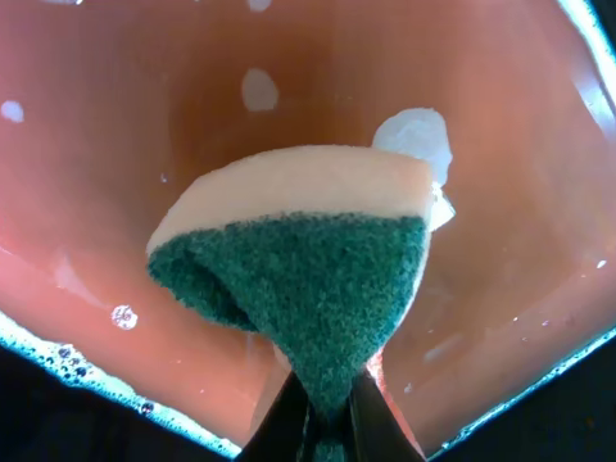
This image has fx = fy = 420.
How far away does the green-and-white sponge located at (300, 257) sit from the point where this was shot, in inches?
approximately 3.1 in
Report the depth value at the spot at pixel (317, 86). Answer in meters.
approximately 0.100 m
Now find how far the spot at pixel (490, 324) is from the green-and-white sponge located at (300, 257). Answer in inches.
approximately 3.7 in
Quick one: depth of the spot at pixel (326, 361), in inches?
approximately 3.1 in
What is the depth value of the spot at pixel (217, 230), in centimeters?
approximately 8.2 cm
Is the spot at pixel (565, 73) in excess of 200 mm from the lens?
no
